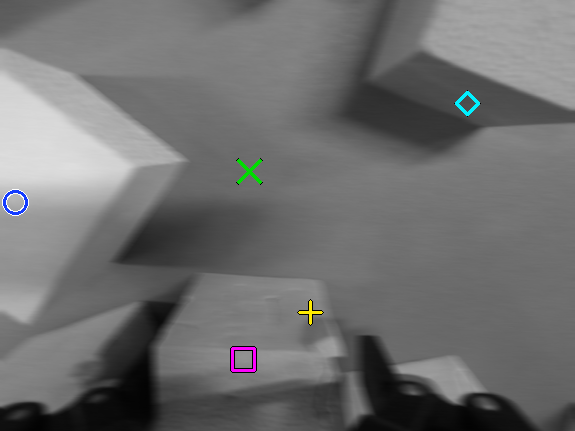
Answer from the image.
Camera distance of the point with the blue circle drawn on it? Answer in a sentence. Relative to the camera, the point with the blue circle drawn on it sits at a depth of 10.0 cm.
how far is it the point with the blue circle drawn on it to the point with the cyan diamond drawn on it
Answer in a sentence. A straight line from the point with the blue circle drawn on it to the point with the cyan diamond drawn on it would be 15.2 cm long.
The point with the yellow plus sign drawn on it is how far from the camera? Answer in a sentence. The distance from the camera to the point with the yellow plus sign drawn on it is 13.7 cm.
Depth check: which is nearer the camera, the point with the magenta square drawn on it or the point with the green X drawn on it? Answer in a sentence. Measured from the camera, the closer of the point with the magenta square drawn on it and the point with the green X drawn on it is the point with the magenta square drawn on it.
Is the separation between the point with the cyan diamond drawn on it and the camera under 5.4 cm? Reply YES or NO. NO
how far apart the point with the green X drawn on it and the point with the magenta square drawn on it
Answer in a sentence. The point with the magenta square drawn on it lies at a distance from the point with the green X drawn on it of about 8.2 cm.
